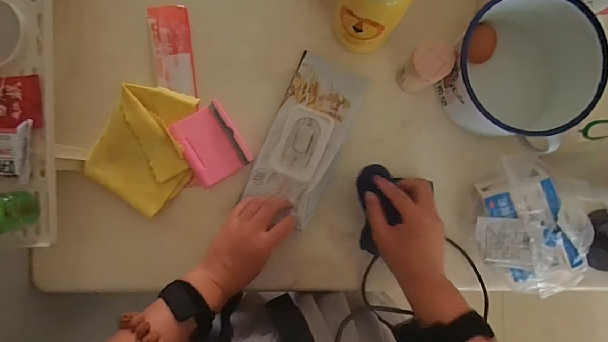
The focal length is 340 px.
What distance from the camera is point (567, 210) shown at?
0.448m

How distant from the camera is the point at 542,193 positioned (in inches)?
17.19

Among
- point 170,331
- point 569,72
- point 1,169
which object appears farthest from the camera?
point 569,72

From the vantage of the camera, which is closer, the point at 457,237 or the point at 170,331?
the point at 170,331

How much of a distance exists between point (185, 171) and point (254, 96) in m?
0.144

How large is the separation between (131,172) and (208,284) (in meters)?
0.202

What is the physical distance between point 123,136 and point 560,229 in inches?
23.08

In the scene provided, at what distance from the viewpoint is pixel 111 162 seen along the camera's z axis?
0.473m

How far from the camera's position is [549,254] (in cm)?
44.2

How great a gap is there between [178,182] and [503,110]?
1.687ft

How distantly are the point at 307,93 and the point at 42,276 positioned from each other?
0.467 meters

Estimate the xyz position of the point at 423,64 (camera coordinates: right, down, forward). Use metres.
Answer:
(0.144, -0.130, 0.413)

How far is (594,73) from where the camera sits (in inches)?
15.92

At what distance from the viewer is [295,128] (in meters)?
0.470

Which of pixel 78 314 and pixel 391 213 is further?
pixel 78 314

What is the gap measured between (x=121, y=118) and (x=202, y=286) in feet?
0.845

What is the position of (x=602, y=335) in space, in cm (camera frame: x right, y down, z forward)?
(141.5, 77.9, 161.2)

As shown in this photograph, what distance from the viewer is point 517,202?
0.443m

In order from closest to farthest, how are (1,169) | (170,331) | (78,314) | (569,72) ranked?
(170,331) < (1,169) < (569,72) < (78,314)

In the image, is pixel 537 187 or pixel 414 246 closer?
pixel 414 246

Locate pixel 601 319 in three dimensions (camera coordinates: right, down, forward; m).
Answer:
(1.408, 0.706, 1.612)

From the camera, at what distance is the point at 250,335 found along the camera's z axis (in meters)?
0.407

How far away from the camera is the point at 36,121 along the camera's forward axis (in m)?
0.389
